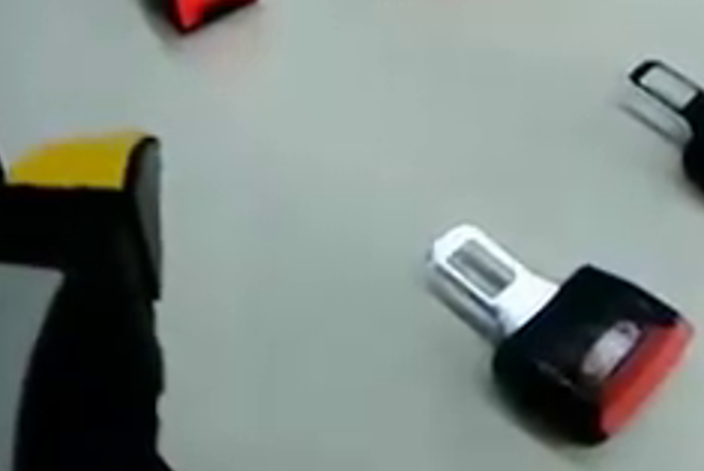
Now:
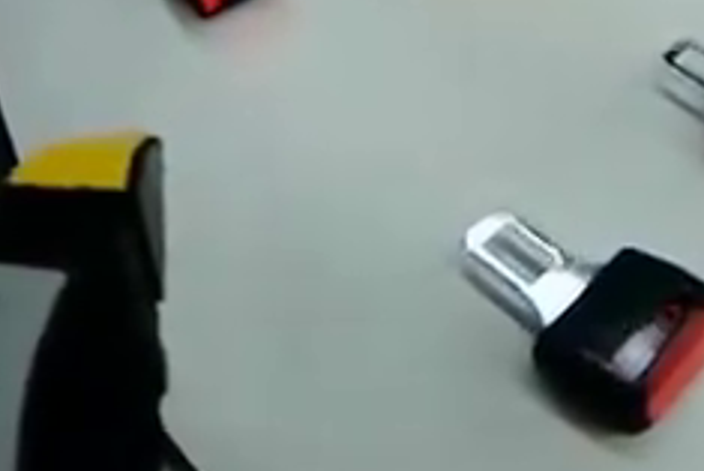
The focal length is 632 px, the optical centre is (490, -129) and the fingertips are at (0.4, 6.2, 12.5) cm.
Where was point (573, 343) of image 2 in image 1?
[531, 355]
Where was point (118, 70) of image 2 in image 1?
[100, 84]
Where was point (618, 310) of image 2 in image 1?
[576, 325]
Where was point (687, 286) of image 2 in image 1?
[643, 303]
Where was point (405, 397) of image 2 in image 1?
[372, 404]
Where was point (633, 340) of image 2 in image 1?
[592, 354]
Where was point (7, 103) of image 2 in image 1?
out of view
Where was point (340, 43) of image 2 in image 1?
[314, 60]
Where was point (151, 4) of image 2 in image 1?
[131, 20]
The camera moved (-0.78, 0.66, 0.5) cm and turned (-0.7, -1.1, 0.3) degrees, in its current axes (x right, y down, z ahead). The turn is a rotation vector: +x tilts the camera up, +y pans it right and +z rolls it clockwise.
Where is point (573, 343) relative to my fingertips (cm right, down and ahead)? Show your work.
In image 1: (531, 355)
Lens distortion: too large to triangulate
Estimated depth ~ 13.5 cm
Right of the camera ~ 2.2 cm
Down from the camera ~ 12.7 cm
Offset = (right, down, depth) - fingertips = (2.2, 12.7, 13.5) - (0.4, 6.2, 12.5) = (1.8, 6.5, 1.0) cm
Would the fingertips close on that exact spot? no
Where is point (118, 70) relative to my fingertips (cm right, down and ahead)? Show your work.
In image 1: (100, 84)
Lens distortion: too large to triangulate
Estimated depth ~ 24.0 cm
Right of the camera ~ -16.8 cm
Down from the camera ~ 9.0 cm
Offset = (right, down, depth) - fingertips = (-16.8, 9.0, 24.0) - (0.4, 6.2, 12.5) = (-17.2, 2.8, 11.5) cm
Would the fingertips close on that exact spot? no
